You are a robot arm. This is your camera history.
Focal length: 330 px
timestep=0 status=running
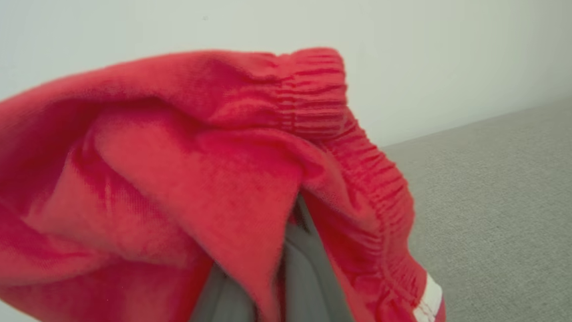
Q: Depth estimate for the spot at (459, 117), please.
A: 68.3 cm
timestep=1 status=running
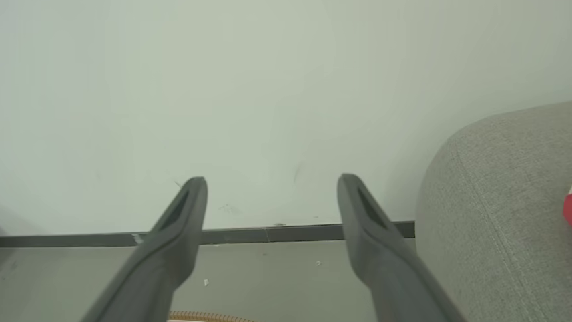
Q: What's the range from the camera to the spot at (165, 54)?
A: 53.8 cm
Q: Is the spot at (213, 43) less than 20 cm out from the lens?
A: no
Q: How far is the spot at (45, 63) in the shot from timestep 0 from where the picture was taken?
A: 50.5 cm
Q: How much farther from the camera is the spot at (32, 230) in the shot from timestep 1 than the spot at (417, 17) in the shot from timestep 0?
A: 33.9 cm
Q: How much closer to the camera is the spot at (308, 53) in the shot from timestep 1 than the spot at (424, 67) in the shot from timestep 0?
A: 11.5 cm
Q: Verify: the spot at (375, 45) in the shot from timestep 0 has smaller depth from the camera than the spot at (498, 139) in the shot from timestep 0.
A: no
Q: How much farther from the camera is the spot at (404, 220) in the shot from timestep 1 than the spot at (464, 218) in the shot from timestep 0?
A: 36.0 cm
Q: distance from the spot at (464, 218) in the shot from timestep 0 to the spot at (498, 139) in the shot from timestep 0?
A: 16.3 cm
